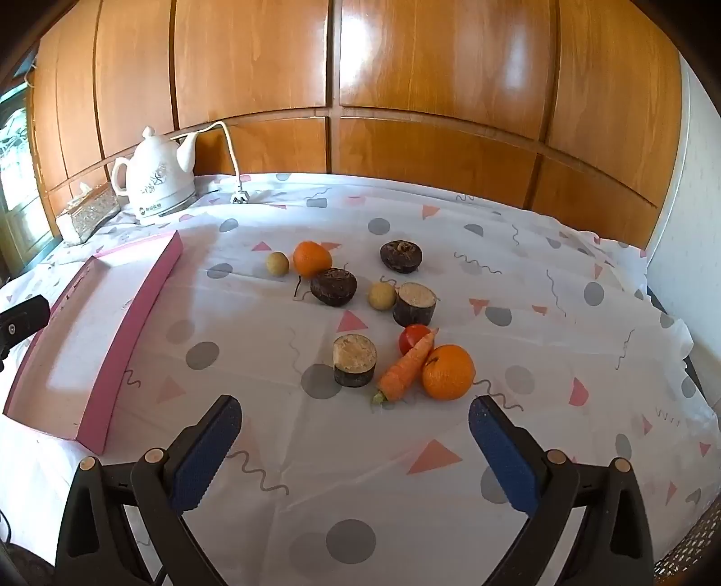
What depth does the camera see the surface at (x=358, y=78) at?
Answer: 33.8 centimeters
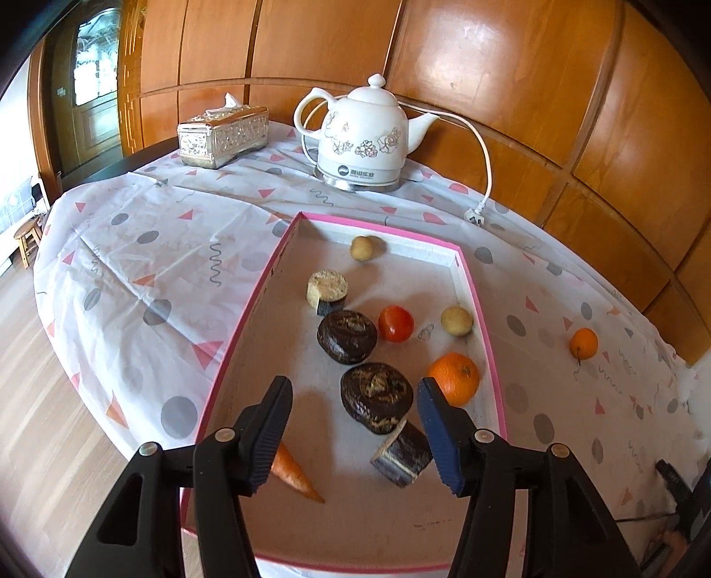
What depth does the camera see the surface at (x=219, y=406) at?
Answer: 14.4 centimeters
